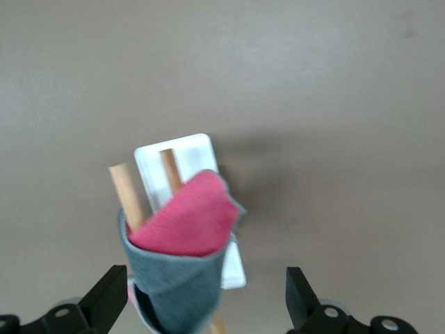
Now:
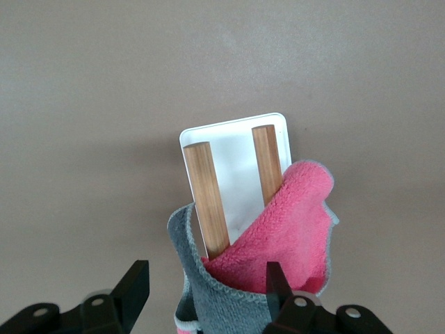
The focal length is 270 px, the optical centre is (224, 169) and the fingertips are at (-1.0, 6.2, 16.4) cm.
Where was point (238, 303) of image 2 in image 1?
[148, 260]
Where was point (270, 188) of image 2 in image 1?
[174, 189]
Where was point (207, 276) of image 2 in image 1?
[128, 244]
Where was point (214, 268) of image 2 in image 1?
[132, 239]
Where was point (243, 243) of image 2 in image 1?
[150, 224]
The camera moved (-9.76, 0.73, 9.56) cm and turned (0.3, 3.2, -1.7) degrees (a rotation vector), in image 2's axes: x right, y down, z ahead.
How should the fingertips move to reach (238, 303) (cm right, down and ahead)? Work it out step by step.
In image 1: (148, 260)
Lens distortion: small
Without the rotation = (148, 260) rotated by (-0.3, -3.2, 1.7) degrees = (129, 261)
Parallax in x = 129 - 238 = -109 px
Pixels from centre = 129 - 224 = -95 px
Depth = (focal length * move right - pixels from centre * move ahead) / parallax = (270 * (-9.76) - (-95) * 9.56) / (-109) = (-2635.2 - (-908.2)) / (-109) = -1727 / (-109) = 15.8 cm
Right of the camera = (x - centre x) * depth / focal length = (238 - 224) * 15.8 / 270 = 0.8 cm
Down from the camera = (y - centre y) * depth / focal length = (303 - 169) * 15.8 / 270 = 7.8 cm
Offset = (right, down, depth) - fingertips = (0.8, 7.8, 15.8) - (-1.0, 6.2, 16.4) = (1.8, 1.6, -0.6) cm
Between the fingers? maybe
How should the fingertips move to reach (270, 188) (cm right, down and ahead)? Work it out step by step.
In image 1: (174, 189)
Lens distortion: small
Without the rotation = (174, 189) rotated by (-0.3, -3.2, 1.7) degrees = (158, 189)
Parallax in x = 158 - 270 = -112 px
Pixels from centre = 158 - 224 = -66 px
Depth = (focal length * move right - pixels from centre * move ahead) / parallax = (270 * (-9.76) - (-66) * 9.56) / (-112) = (-2635.2 - (-630.96)) / (-112) = -2004.24 / (-112) = 17.9 cm
Right of the camera = (x - centre x) * depth / focal length = (270 - 224) * 17.9 / 270 = 3.0 cm
Down from the camera = (y - centre y) * depth / focal length = (188 - 169) * 17.9 / 270 = 1.3 cm
Offset = (right, down, depth) - fingertips = (3.0, 1.3, 17.9) - (-1.0, 6.2, 16.4) = (4.0, -4.9, 1.5) cm
Between the fingers? no
